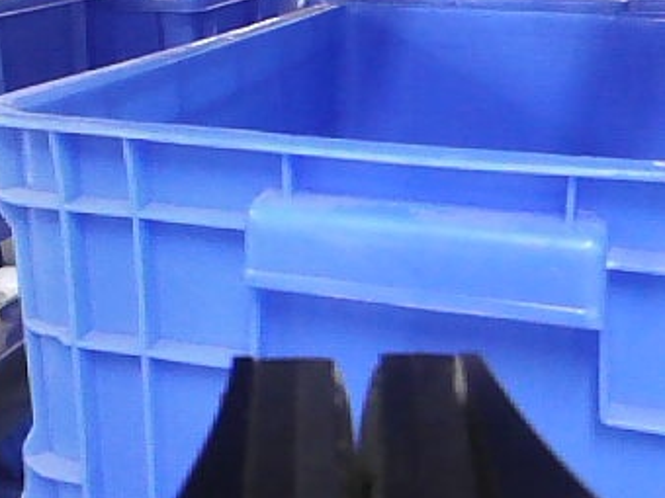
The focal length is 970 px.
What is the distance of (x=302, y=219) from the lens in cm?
27.5

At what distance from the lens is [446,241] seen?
0.868 feet

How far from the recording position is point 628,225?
263 millimetres

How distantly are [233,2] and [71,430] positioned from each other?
473mm

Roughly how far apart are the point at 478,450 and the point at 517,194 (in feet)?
0.586

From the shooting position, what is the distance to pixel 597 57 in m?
0.627

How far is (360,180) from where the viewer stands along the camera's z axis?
0.278 m

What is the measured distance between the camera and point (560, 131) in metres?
0.653

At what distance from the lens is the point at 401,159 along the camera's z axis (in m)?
0.268

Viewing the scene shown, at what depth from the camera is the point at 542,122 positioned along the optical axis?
65.4 centimetres

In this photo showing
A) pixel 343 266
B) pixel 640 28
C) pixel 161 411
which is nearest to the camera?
pixel 343 266

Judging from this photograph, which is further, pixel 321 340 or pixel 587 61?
pixel 587 61

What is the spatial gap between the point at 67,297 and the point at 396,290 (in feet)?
0.394

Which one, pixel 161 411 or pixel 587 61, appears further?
pixel 587 61

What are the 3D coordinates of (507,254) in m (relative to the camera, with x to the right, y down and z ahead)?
(0.047, 0.002, 0.261)

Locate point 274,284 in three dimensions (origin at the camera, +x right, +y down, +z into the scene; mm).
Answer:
(-17, 10, 283)

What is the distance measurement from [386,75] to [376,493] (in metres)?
0.601

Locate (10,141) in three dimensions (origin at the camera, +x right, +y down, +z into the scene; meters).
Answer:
(-0.104, -0.035, 0.314)

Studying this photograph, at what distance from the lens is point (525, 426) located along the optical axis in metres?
0.099

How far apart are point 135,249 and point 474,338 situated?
108 mm

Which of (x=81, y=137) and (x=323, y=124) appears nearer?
(x=81, y=137)

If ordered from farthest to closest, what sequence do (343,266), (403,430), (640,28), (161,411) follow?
1. (640,28)
2. (161,411)
3. (343,266)
4. (403,430)
